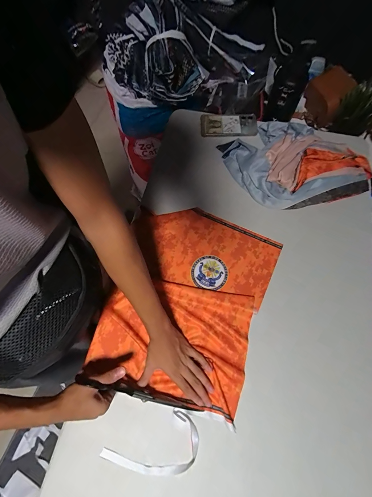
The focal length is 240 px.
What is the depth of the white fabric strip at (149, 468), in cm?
44.4
